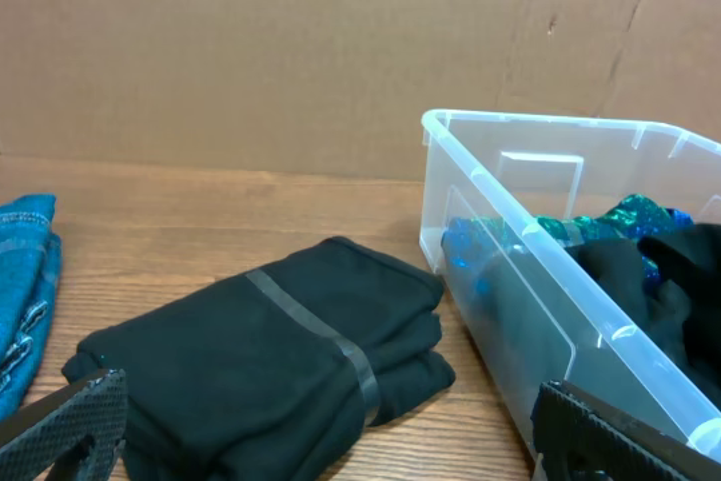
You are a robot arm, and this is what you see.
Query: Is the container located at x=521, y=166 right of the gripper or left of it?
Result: Right.
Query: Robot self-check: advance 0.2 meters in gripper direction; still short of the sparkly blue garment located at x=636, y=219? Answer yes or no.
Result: Yes.
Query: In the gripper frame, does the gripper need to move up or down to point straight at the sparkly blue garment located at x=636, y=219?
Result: Down.
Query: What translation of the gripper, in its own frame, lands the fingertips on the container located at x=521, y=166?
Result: 0.196 meters right; 0.056 meters down; 0.371 meters forward.
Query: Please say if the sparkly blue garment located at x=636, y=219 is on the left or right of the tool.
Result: Right.
